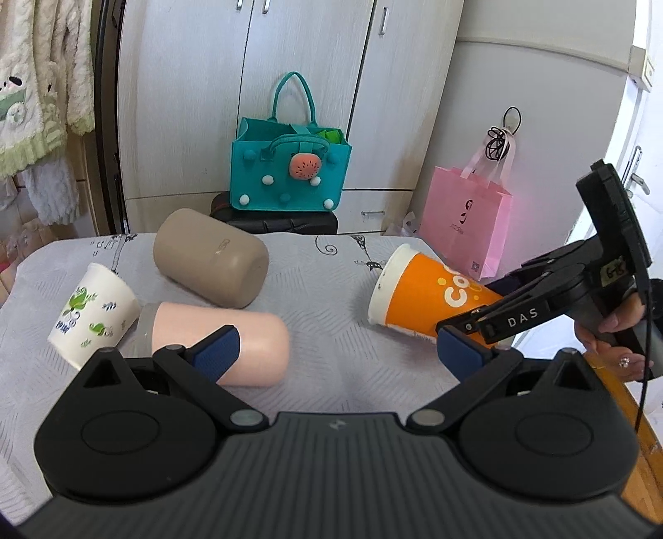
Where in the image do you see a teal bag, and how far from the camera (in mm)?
[290, 174], 698 mm

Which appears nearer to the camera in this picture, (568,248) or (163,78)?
(568,248)

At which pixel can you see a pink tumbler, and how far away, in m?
(264, 344), 0.213 m

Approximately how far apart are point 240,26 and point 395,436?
0.880 metres

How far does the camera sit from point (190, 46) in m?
0.590

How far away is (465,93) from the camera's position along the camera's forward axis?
2.926 ft

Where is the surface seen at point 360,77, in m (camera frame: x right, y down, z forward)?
(0.075, -0.544, 0.825)

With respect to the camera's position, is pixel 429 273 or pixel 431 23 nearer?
pixel 429 273

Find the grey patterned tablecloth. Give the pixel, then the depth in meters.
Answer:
(332, 365), 0.265 meters

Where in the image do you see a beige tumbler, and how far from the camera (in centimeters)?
(211, 261), 25.5 centimeters

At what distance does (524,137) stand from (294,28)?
69.6 cm

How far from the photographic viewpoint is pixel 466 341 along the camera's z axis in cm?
11.4

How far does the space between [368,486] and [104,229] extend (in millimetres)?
1193

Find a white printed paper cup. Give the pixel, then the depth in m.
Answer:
(93,313), 0.182 m

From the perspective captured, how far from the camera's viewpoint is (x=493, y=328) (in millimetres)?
182

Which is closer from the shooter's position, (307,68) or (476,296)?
(476,296)

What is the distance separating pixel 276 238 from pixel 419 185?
0.887 meters

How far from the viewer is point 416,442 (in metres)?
0.052

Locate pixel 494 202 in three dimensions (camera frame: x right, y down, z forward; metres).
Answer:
(0.421, -0.145, 0.732)

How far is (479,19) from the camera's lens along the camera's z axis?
74.7 cm

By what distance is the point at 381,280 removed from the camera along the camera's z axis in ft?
0.901

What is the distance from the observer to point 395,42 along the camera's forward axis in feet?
2.570

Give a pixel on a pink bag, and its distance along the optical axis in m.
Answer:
(464,219), 0.851 m
